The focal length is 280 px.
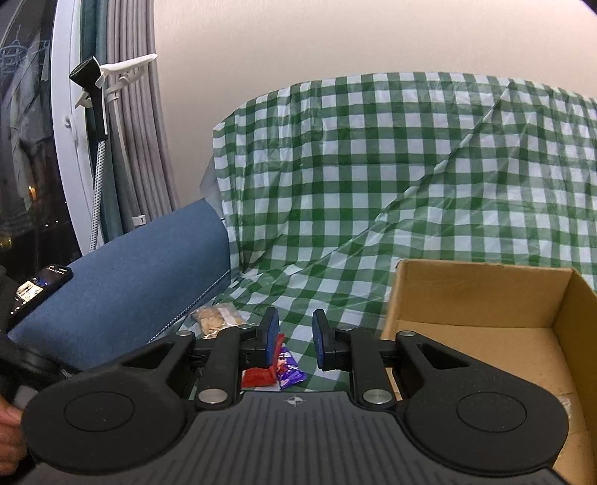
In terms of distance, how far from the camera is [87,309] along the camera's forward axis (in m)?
0.287

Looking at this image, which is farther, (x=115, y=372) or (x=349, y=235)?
(x=349, y=235)

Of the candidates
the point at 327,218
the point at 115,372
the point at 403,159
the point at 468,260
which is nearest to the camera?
the point at 115,372

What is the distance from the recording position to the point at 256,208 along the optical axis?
592 millimetres

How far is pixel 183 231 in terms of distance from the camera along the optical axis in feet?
1.660

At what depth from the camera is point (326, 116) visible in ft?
1.870

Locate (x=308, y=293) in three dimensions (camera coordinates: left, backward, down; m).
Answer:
(-0.021, -0.500, 0.079)

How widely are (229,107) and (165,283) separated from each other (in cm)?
65.6

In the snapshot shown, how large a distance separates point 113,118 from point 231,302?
2.117ft

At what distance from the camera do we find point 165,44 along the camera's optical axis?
0.773 m

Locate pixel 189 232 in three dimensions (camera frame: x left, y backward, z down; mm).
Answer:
(206, -508, -32)

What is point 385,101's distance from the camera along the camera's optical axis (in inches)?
20.53

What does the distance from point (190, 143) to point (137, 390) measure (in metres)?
1.026

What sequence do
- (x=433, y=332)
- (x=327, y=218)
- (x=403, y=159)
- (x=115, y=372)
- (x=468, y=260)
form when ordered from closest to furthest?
(x=115, y=372) → (x=433, y=332) → (x=468, y=260) → (x=403, y=159) → (x=327, y=218)

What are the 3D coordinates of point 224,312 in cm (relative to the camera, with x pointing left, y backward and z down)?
(11.9, -44.2, 10.3)

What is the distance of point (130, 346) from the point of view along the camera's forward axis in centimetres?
34.0

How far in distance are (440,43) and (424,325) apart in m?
0.716

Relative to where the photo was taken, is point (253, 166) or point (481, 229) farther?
point (253, 166)

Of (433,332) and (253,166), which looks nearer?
(433,332)

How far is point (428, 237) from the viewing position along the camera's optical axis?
495mm

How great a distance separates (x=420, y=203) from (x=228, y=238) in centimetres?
40.3

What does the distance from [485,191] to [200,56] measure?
0.955m

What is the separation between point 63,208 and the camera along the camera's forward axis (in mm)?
780
